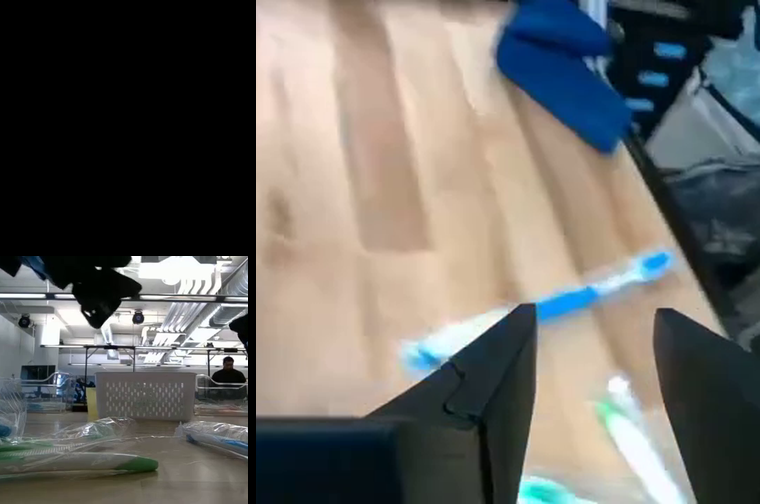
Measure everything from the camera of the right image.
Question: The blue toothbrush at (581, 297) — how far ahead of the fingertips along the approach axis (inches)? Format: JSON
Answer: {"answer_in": 6.5}

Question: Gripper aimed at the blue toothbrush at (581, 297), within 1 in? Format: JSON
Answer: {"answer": false}

